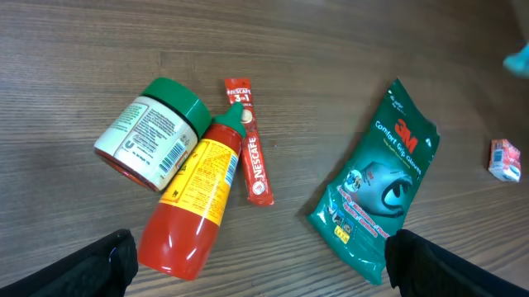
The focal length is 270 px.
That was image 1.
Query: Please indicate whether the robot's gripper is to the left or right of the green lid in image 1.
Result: right
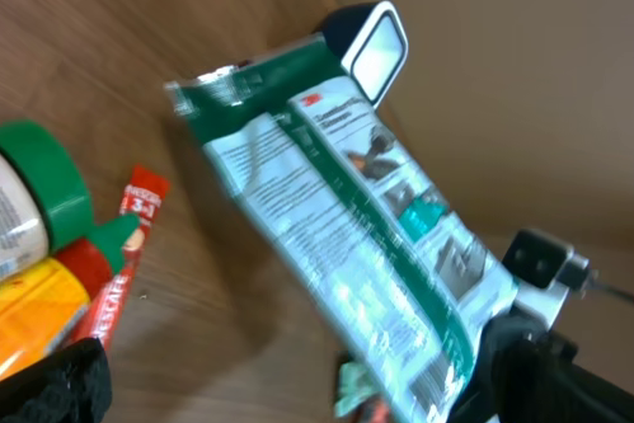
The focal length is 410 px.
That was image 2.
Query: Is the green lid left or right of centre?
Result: left
